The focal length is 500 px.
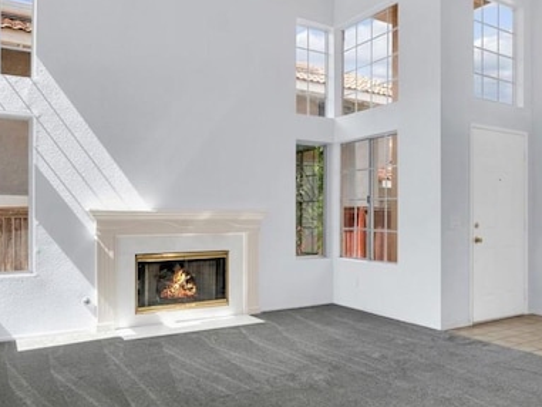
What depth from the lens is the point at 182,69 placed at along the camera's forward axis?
5707 mm

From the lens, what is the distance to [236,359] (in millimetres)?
4033

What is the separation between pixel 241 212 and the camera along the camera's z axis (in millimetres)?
5783

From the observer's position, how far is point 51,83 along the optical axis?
5070 mm

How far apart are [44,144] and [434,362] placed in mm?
4088

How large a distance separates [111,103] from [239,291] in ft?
8.01

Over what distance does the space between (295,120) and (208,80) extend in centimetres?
118

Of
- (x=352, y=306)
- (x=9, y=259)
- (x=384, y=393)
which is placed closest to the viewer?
(x=384, y=393)

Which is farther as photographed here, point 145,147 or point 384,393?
point 145,147

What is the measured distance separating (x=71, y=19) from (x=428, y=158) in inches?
149

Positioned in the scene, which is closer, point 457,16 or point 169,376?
point 169,376

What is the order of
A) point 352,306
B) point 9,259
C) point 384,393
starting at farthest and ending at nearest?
point 352,306
point 9,259
point 384,393

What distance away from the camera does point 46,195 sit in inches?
196

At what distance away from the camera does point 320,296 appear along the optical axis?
20.9 feet

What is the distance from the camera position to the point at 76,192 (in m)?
5.11

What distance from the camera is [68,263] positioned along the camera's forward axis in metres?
5.03

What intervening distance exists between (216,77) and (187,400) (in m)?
3.83

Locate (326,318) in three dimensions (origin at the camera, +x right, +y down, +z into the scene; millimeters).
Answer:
(635, 1304, 5564)

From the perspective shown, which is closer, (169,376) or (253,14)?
(169,376)

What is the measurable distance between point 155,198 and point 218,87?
4.87 ft

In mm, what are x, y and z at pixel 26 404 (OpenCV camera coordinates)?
(-1496, 1243, 3150)

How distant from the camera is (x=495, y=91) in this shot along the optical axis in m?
5.60

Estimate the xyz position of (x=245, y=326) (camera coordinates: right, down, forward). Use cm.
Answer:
(-26, 129, 519)
